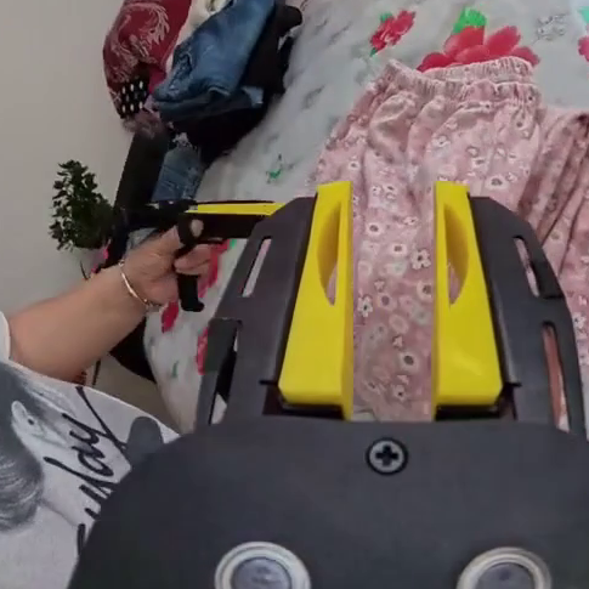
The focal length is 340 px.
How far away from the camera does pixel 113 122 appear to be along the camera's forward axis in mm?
1697

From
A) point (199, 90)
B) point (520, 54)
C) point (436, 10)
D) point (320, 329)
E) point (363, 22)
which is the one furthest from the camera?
point (199, 90)

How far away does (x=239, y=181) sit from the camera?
63.7 cm

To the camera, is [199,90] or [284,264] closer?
[284,264]

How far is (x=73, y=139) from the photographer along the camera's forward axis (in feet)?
5.38

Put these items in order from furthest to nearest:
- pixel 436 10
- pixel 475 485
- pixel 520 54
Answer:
pixel 436 10, pixel 520 54, pixel 475 485

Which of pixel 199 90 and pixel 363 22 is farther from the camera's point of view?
pixel 199 90

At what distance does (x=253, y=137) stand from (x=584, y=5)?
612 millimetres

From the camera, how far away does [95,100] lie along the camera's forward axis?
161.9 cm

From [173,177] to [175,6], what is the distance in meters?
1.10

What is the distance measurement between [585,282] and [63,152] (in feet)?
7.35

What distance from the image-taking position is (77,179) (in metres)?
1.34

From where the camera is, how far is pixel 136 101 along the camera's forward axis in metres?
1.47

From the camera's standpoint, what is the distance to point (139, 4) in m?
1.17

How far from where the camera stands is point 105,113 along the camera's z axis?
65.54 inches

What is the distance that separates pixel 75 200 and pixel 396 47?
5.116ft

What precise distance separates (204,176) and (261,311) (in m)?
0.85

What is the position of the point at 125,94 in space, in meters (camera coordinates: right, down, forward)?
(-0.958, -0.971, 1.519)

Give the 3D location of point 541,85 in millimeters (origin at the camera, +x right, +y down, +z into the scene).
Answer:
(202, -163, 193)

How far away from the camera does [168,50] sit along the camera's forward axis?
1.29 meters

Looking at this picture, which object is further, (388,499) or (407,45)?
(407,45)

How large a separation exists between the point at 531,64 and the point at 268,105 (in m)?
0.54

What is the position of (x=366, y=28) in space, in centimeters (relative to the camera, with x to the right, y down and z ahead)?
(9.9, -41.1, 41.5)
